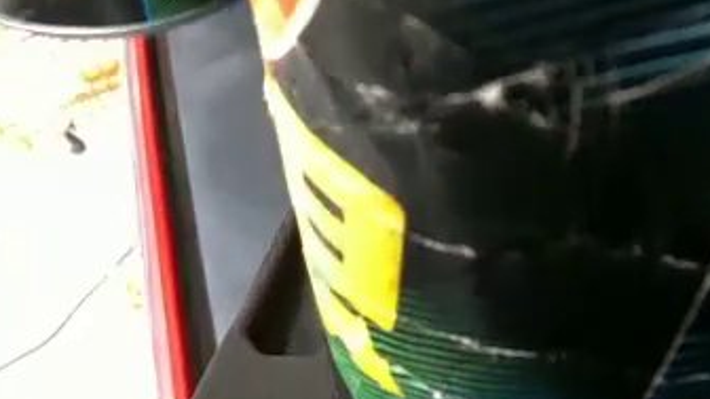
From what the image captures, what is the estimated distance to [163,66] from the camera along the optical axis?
27.6cm

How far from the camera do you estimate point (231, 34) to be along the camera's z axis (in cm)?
28.0

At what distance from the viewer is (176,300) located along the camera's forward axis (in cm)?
21.3

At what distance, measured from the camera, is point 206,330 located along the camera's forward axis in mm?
207

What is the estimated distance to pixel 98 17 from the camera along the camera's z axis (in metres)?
0.15

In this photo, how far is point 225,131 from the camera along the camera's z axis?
0.25 metres

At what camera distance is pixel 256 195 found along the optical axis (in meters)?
0.23
